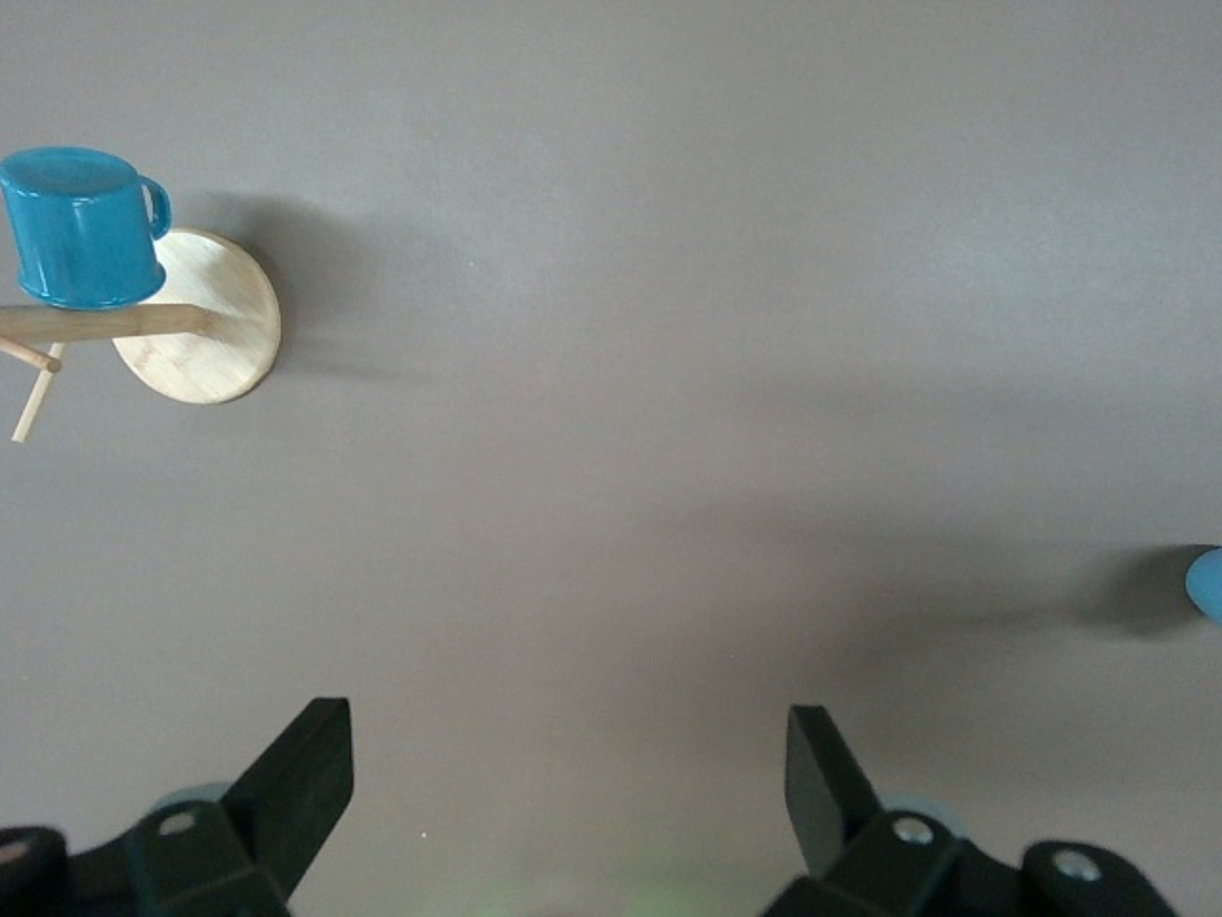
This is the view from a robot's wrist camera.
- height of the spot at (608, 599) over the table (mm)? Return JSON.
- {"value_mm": 0}
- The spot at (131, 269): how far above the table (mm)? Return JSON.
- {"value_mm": 128}
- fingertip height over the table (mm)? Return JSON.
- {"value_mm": 429}
